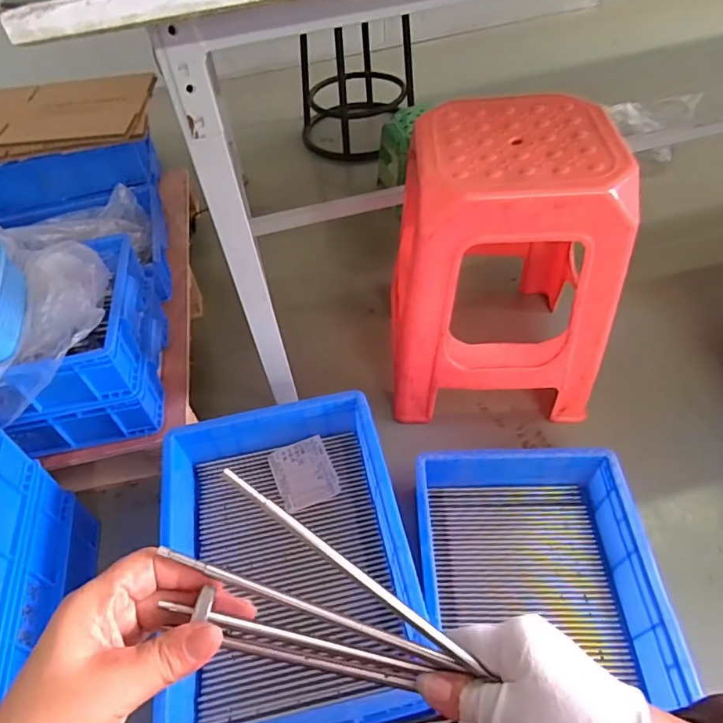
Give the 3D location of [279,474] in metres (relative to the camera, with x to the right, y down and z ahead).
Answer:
(-0.125, 0.173, 0.770)

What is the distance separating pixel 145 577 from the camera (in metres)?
0.274

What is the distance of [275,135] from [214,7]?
1391 mm

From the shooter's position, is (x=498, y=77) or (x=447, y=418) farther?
(x=498, y=77)

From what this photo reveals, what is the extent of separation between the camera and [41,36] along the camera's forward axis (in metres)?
0.346

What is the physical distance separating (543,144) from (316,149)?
1.067 metres

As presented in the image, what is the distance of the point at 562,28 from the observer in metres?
1.967

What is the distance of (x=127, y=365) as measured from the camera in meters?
0.777

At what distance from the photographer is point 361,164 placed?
1.578m

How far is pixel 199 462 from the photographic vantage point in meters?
0.799

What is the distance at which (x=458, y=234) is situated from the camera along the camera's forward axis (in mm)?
689

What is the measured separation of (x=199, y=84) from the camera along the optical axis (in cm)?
49.8

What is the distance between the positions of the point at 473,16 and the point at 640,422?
65.28 inches

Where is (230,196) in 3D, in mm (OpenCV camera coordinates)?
(-151, -189, 589)

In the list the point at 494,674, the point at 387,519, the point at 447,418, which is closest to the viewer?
the point at 494,674

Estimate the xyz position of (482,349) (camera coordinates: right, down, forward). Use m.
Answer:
(0.193, -0.018, 0.836)

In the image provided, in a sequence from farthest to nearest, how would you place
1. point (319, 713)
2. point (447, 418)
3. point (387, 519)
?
point (447, 418) > point (387, 519) > point (319, 713)

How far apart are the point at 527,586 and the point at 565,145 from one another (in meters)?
0.624

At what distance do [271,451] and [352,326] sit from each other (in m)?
0.421

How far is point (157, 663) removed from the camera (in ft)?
0.806

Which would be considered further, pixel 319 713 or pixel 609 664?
pixel 609 664

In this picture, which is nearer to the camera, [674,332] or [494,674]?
[494,674]

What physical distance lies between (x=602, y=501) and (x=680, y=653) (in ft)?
0.721
